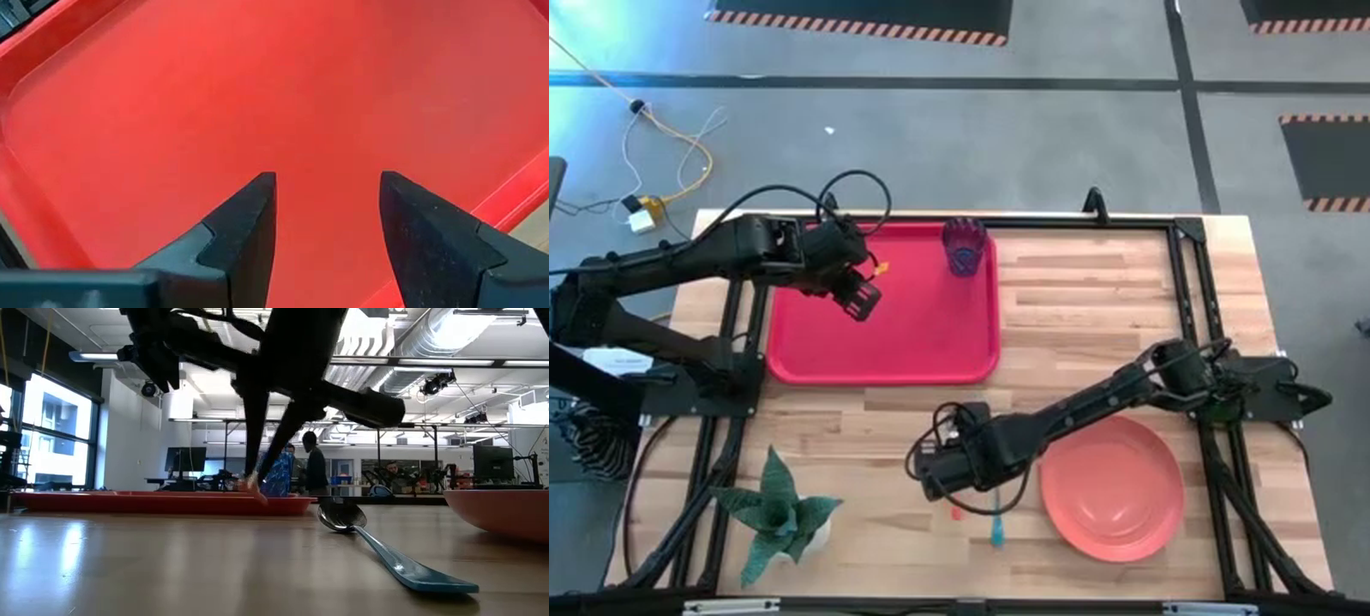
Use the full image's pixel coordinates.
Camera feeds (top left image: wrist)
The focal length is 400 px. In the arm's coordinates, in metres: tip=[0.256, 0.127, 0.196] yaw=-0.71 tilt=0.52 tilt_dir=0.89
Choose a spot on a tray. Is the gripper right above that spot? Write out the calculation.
Tray: pixel (15, 108)
Going straight down, the gripper lands at: (315, 190)
Error right in the picture ≈ -0.248 m
Error up in the picture ≈ 0.066 m
Picture right, in the arm's axes = (cos(yaw), sin(yaw)) = (cos(-0.71), sin(-0.71)) = (0.758, -0.652)
Picture up, in the arm's axes = (-sin(yaw), cos(yaw)) = (0.652, 0.758)
Move = error right × picture right + error up × picture up = -0.248 × (0.758, -0.652) + 0.066 × (0.652, 0.758) = (-0.145, 0.212) m
New position = tip + move = (0.256, 0.127) + (-0.145, 0.212) = (0.111, 0.339) m
Distance to move = √((-0.145)² + 0.212²) = 0.257 m
Lined up (within 0.02 m)? 0.257 ≥ 0.02, so no
